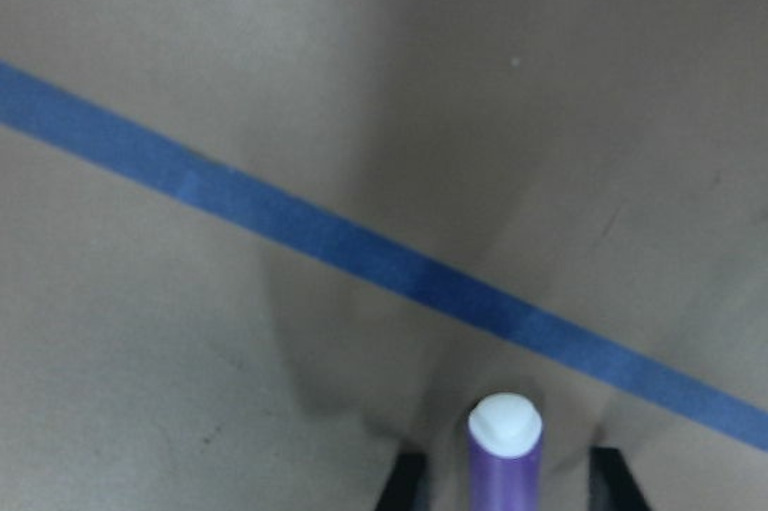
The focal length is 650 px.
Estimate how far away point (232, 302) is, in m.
0.123
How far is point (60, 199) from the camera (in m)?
0.110
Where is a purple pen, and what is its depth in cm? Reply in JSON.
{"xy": [503, 422], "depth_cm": 13.5}
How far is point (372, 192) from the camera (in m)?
0.115
